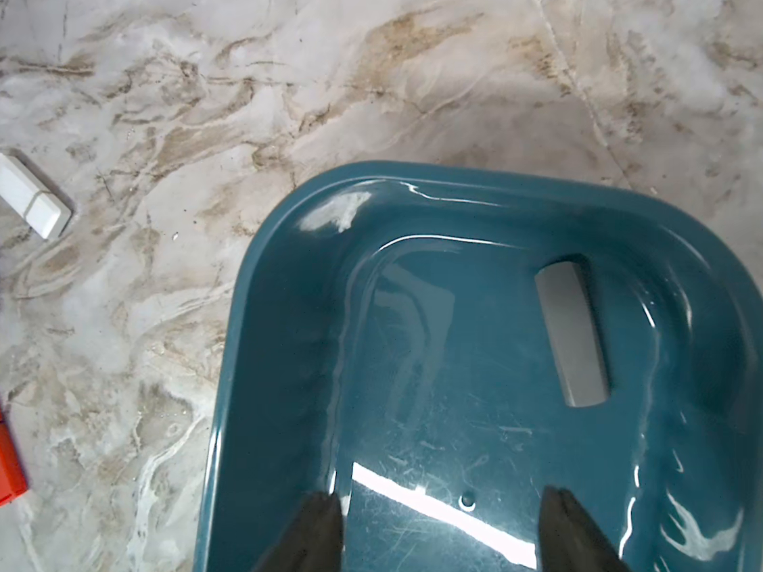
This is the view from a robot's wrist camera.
Seen from the wrist camera, the box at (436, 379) is offset from the fingertips by 0.4cm left.
The Euclidean distance from the gripper fingertips to the grey usb flash drive is 10.4cm.
Along where the gripper points, the separation between its tips and the box is 9.3cm.
